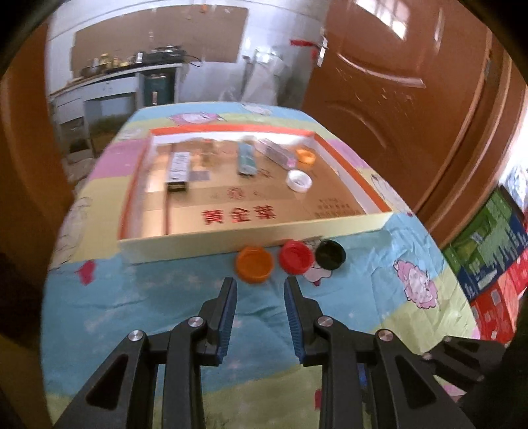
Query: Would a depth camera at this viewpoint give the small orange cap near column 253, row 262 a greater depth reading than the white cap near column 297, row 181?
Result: No.
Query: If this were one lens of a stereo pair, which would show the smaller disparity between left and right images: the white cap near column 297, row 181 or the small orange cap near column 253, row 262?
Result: The white cap.
